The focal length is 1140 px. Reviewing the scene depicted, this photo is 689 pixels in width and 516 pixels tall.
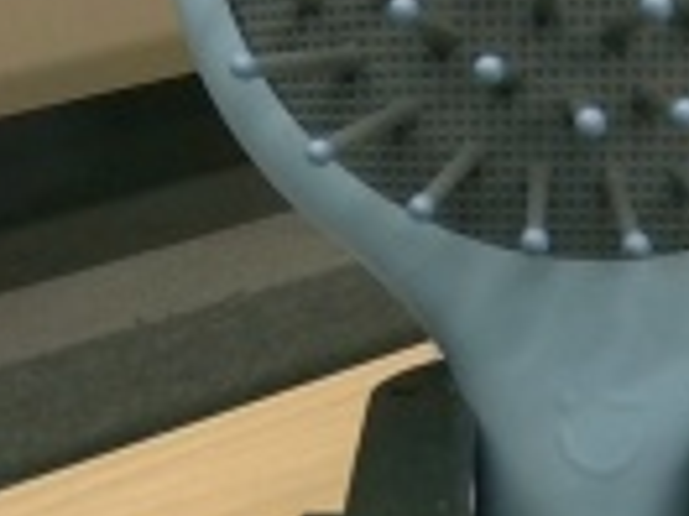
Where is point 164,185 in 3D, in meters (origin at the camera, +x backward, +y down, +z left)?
(-2.075, -0.123, 0.307)

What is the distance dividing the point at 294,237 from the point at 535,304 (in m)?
1.797

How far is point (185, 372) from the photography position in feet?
5.242

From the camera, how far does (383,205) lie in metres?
0.089

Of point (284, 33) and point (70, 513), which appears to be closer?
point (284, 33)

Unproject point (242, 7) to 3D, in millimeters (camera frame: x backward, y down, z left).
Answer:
(-89, -19, 7)

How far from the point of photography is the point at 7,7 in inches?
62.48

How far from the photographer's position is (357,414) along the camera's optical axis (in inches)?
18.00

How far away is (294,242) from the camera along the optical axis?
6.142ft

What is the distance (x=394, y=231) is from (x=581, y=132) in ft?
0.054

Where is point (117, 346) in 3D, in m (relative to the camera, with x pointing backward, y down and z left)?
(-1.669, 0.130, 0.317)

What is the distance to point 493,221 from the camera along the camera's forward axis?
0.088 m

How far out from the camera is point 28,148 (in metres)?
2.254

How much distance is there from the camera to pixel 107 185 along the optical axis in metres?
2.105

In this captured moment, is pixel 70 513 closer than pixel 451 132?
No

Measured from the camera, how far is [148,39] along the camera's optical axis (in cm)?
168.8

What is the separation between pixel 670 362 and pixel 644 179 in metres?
0.015
